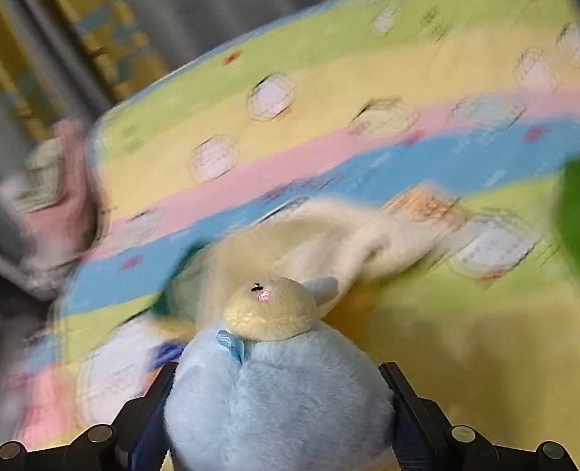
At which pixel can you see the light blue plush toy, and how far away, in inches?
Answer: (277, 407), 3.2 inches
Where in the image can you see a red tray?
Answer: not in this picture
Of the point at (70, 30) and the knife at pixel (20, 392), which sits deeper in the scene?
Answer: can't see any knife
